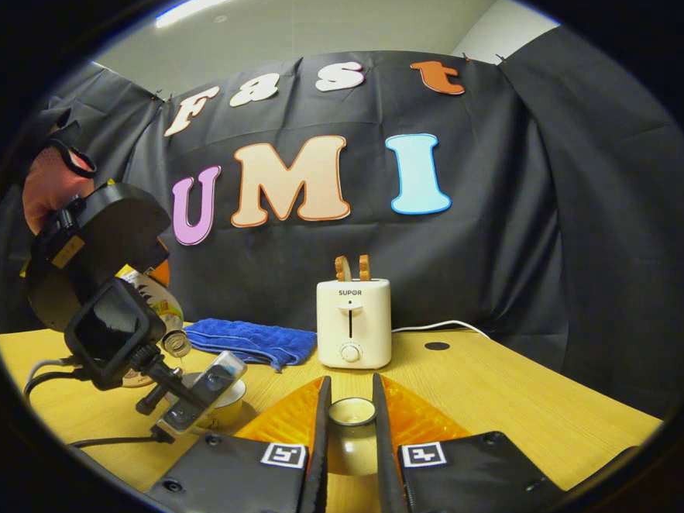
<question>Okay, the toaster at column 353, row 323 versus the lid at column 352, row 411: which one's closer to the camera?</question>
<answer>the lid</answer>
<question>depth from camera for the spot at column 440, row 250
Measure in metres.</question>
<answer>0.653 metres</answer>
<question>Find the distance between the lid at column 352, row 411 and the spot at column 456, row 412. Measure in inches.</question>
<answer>8.6 inches</answer>
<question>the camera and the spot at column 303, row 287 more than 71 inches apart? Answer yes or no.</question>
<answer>no</answer>
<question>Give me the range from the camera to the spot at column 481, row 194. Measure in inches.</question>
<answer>24.8 inches</answer>
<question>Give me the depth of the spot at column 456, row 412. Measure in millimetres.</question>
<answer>221 millimetres</answer>
